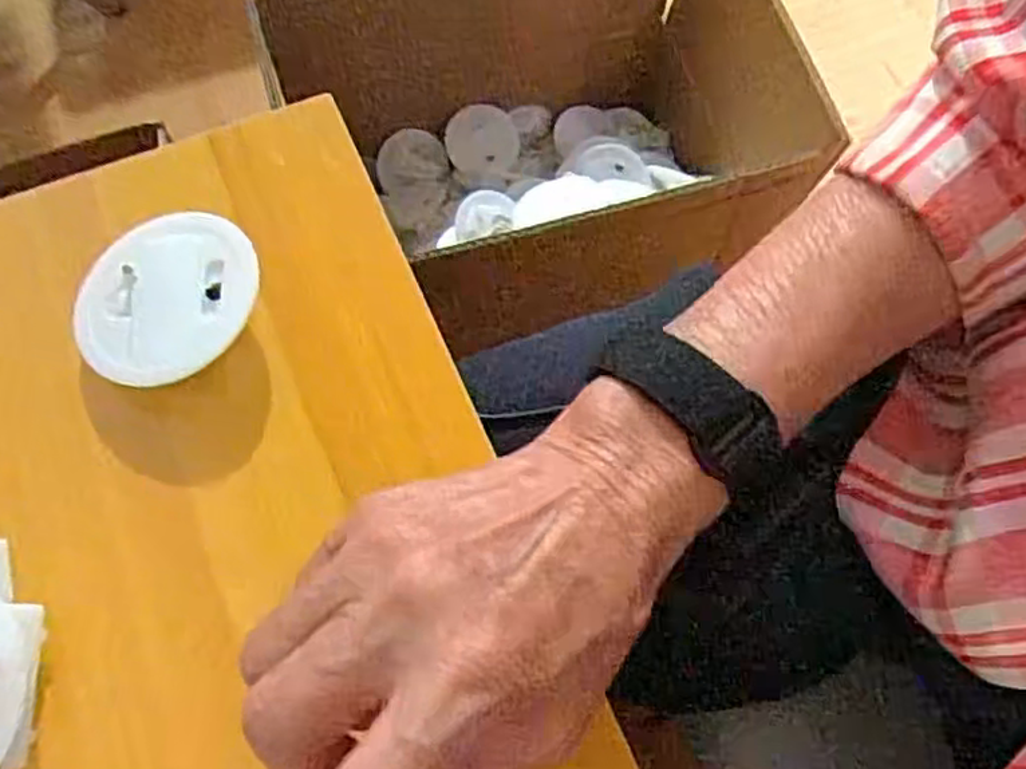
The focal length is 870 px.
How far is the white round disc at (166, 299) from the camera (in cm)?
30.7
